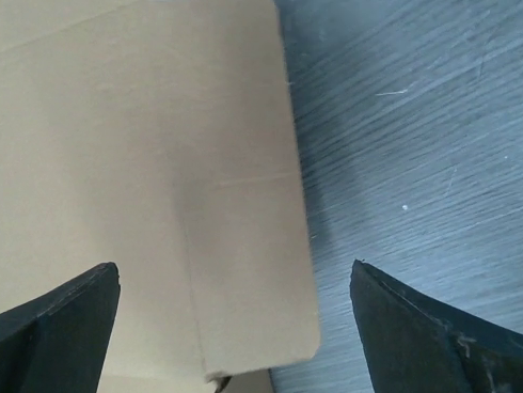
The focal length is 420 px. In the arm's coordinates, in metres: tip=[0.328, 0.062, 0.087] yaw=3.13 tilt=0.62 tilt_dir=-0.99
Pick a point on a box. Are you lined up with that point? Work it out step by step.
Box: pixel (91, 123)
Where the gripper would land if lowered straight down: (264, 229)
Gap right in the picture: about -0.093 m
Gap up in the picture: about 0.040 m
Picture right, in the arm's axes = (cos(yaw), sin(yaw)) = (cos(3.13), sin(3.13)) = (-1.000, 0.012)
Picture up, in the arm's axes = (-sin(yaw), cos(yaw)) = (-0.012, -1.000)
Move = gap right * picture right + gap up * picture up = -0.093 * (-1.000, 0.012) + 0.040 * (-0.012, -1.000) = (0.093, -0.041) m
Goal = tip + move = (0.328, 0.062) + (0.093, -0.041) = (0.421, 0.021) m
Length of the move = sqrt(0.093^2 + (-0.041)^2) = 0.102 m
Lined up (within 0.02 m)? 0.102 >= 0.02, so no
